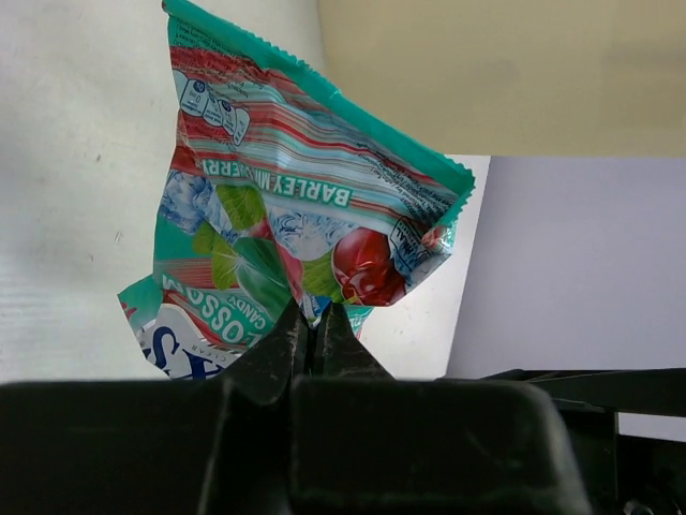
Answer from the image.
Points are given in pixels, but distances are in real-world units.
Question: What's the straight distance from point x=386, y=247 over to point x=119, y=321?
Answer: About 209 mm.

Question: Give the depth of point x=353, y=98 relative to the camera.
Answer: About 355 mm.

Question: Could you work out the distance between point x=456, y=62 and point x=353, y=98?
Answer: About 100 mm.

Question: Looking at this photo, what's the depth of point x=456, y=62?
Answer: About 281 mm.

